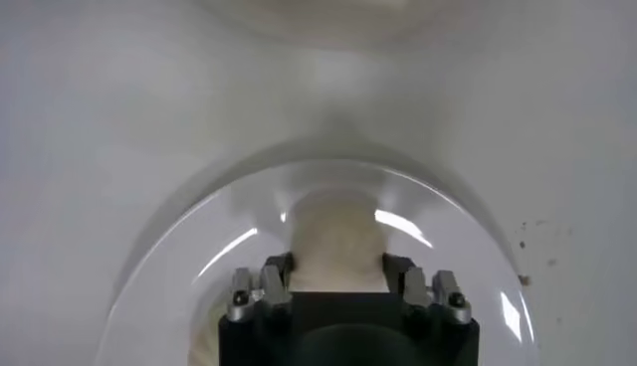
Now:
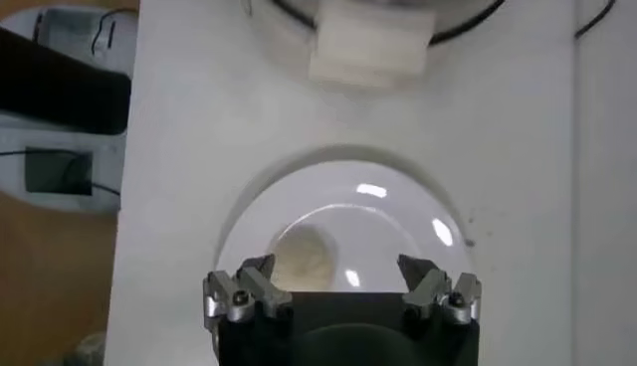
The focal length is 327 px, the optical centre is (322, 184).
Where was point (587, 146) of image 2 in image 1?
out of view
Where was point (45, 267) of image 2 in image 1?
out of view
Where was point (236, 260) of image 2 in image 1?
[136, 341]
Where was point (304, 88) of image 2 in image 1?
[244, 47]
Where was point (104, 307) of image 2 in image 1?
hidden
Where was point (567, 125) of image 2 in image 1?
out of view
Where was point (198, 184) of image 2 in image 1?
[71, 214]
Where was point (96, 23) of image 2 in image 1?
out of view
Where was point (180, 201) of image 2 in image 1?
[40, 244]
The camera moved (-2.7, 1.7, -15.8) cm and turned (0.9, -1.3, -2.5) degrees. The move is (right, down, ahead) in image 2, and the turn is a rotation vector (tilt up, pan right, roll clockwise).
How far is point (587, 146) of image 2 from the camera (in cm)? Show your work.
Match in image 1: out of view, so can't triangulate
Estimated depth ≈ 44.1 cm
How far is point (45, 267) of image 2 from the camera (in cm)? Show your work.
Match in image 1: out of view, so can't triangulate
Estimated depth ≈ 105.8 cm
